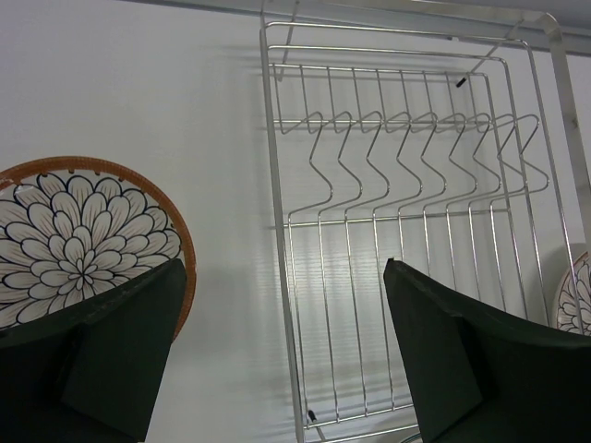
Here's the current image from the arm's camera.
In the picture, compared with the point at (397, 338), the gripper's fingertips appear higher.
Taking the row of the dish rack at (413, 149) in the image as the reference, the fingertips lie below it.
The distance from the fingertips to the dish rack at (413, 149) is 33.3 centimeters.
